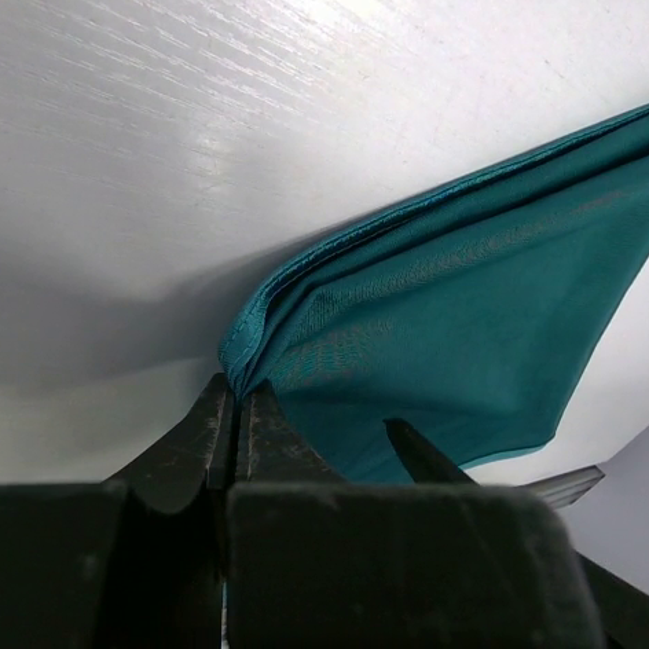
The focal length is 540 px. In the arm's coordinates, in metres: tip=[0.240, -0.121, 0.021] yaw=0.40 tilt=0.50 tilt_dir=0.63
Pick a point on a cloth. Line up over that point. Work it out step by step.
Cloth: at (454, 312)
Spot straight below the gripper: (218, 347)
Error right in the image ~ 0.091 m
Error up in the image ~ -0.020 m (as if seen from straight overhead; perspective puts the point's pixel above the landing spot)
Image right, in the arm's axes = (cos(yaw), sin(yaw)) = (cos(0.40), sin(0.40)) = (0.921, 0.389)
Image up, in the arm's axes = (-sin(yaw), cos(yaw)) = (-0.389, 0.921)
Move = error right * image right + error up * image up = 0.091 * (0.921, 0.389) + (-0.020) * (-0.389, 0.921) = (0.092, 0.017) m
Target = tip + move = (0.240, -0.121) + (0.092, 0.017) = (0.332, -0.104) m
Length of the move = sqrt(0.092**2 + 0.017**2) = 0.094 m
Lined up already (within 0.02 m)? 0.094 >= 0.02, so no
